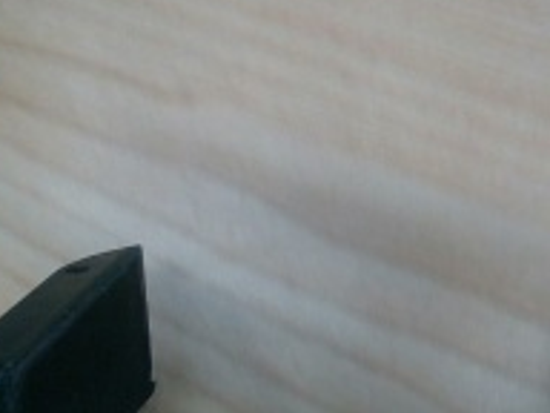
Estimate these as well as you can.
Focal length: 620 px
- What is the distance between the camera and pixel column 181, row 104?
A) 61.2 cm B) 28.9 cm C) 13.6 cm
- C
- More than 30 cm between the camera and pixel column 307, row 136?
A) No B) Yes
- A
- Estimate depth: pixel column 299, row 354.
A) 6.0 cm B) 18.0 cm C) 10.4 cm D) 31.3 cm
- C
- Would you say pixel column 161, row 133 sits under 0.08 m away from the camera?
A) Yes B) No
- B
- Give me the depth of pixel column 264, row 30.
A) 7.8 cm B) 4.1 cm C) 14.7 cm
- C
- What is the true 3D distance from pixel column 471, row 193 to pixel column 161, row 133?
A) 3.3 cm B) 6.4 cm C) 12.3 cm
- B
